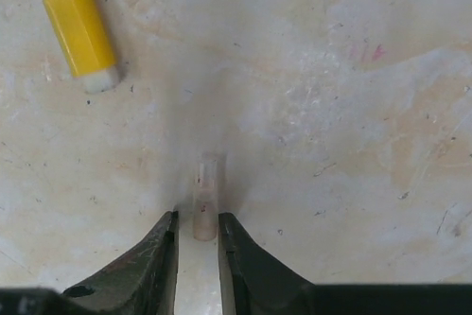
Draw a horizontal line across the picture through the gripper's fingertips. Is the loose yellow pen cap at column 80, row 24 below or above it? above
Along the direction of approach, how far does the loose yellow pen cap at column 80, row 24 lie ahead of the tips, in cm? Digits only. 2.2
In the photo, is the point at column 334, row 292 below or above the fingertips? below
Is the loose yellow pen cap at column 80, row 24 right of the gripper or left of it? left
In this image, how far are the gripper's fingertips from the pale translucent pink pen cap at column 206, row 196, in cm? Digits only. 0.9
